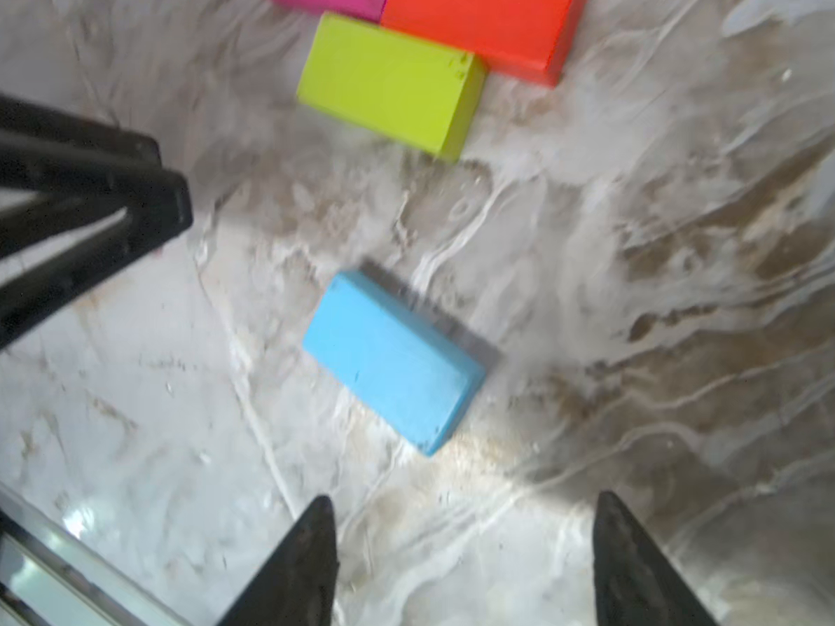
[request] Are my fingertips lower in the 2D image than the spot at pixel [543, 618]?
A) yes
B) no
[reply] B
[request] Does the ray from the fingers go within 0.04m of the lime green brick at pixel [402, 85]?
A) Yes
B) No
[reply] B
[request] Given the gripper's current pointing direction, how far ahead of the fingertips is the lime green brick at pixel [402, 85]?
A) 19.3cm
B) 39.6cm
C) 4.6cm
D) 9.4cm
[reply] D
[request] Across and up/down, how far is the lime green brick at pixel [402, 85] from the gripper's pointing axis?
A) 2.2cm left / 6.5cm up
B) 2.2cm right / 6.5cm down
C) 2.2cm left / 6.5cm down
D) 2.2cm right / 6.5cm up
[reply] A
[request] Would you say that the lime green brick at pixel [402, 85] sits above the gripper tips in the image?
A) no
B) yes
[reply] B
